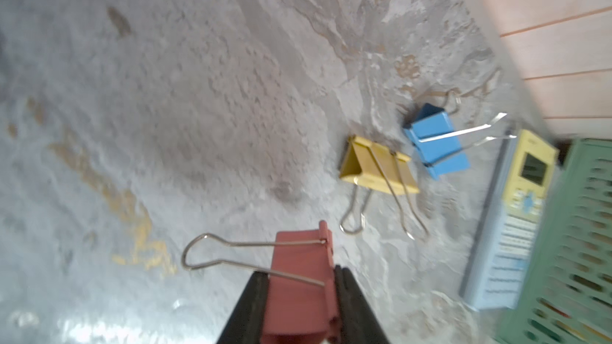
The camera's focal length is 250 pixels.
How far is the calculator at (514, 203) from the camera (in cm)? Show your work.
Physical size ≈ 15.9 cm
Endpoints: (485, 308), (535, 134)
Size in pixels = √((535 - 485)² + (308 - 134)²) = 181 px
Depth = focal length · physical size / size in pixels = 250 · 15.9 / 181 = 22.0 cm
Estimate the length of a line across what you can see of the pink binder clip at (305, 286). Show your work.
Physical size ≈ 2.3 cm
Endpoints: (268, 286), (335, 286)
Size in pixels = 335 - 268 = 67 px
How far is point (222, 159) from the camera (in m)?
0.122
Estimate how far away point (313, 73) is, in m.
0.138
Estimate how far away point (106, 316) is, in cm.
10.9
